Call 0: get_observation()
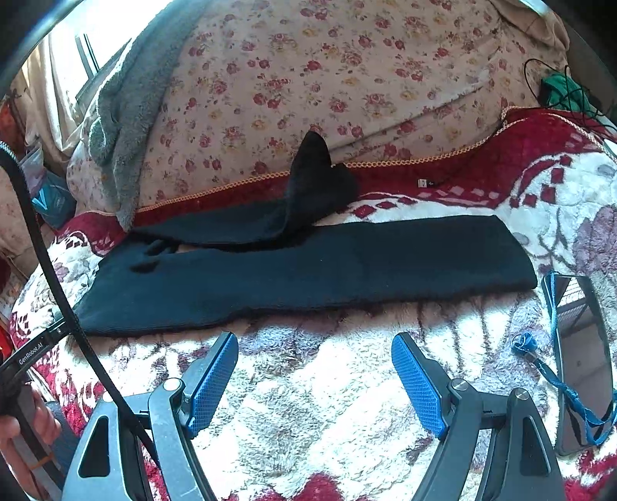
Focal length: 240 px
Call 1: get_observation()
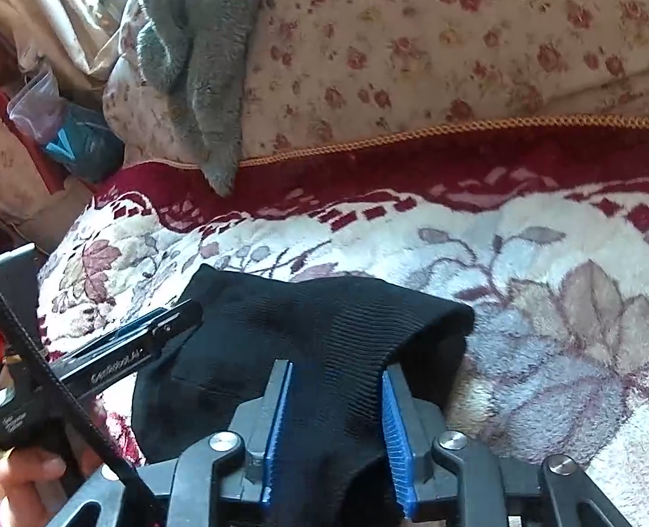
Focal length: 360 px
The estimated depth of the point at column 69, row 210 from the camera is 128cm.
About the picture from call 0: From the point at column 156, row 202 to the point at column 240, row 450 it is 54cm.
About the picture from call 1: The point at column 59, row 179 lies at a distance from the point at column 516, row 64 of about 123cm.
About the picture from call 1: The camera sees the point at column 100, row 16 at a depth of 78cm.
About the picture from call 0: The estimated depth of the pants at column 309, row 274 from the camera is 19cm.
